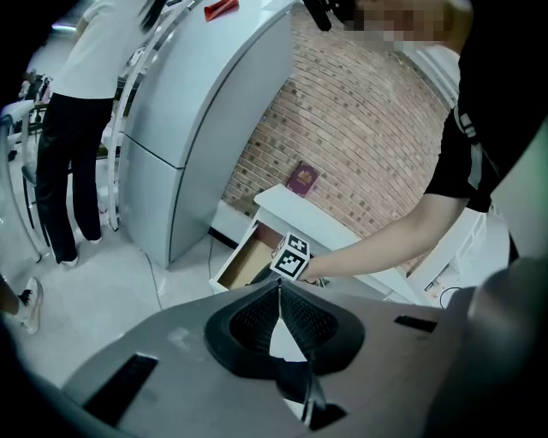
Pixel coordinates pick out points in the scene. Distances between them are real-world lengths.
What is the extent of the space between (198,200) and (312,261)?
689 mm

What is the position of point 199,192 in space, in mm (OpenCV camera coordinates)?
(-427, -145, 636)

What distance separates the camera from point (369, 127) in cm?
70.4

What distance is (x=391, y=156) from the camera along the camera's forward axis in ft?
2.445

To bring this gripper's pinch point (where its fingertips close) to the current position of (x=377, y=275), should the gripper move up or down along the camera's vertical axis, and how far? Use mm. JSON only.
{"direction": "down", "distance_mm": 206}

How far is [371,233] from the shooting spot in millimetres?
982

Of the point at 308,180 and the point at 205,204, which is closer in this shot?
the point at 205,204

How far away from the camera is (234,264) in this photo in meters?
0.483

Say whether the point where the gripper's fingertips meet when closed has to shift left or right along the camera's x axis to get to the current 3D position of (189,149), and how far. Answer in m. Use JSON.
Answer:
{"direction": "left", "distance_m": 0.336}

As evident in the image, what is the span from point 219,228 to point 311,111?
1186 mm

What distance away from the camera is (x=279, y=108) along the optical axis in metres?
0.747

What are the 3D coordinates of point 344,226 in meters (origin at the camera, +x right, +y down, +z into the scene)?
(0.542, 0.055, 0.978)

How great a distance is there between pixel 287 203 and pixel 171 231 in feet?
2.004

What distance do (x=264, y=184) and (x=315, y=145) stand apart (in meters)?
0.467

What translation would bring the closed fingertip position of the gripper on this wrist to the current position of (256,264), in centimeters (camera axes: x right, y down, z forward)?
(-9.8, 14.1, 42.2)

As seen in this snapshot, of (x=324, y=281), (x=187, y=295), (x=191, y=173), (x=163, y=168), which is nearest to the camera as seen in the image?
(x=163, y=168)

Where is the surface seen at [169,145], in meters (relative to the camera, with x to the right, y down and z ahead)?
(-0.399, -0.272, 0.355)

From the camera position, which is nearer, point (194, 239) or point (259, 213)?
point (259, 213)

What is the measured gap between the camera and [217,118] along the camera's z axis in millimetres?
414

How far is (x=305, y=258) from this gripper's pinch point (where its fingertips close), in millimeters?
168

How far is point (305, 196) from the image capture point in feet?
3.129

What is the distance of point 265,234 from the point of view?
579 mm

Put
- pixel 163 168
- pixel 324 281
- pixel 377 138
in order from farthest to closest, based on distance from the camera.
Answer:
pixel 324 281 → pixel 377 138 → pixel 163 168

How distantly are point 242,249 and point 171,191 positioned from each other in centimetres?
37.4

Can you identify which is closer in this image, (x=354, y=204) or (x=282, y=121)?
(x=282, y=121)

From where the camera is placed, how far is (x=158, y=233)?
521 mm

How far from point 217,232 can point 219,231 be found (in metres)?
0.027
